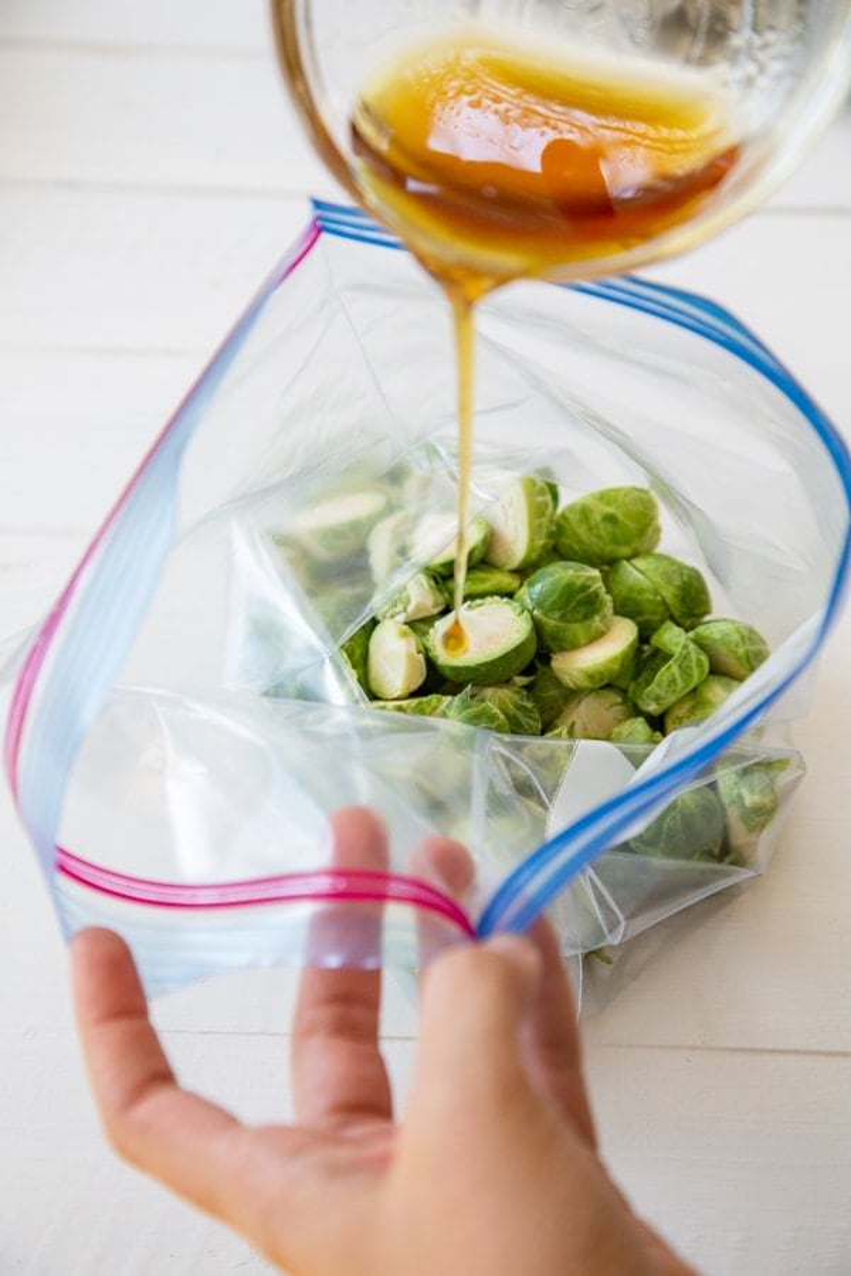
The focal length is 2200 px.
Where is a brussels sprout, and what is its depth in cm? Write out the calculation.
Position in the image: (484, 642)
Edges: (430, 658), (534, 627)
Size in pixels = √((534 − 430)² + (658 − 627)²) = 109 px
Actual size ≈ 3.3 cm
Distance = focal length × actual size ÷ size in pixels = 2200 × 3.3 ÷ 109 = 66.6 cm
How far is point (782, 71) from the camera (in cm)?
53.8
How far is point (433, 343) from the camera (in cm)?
71.1
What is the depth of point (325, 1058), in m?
0.536
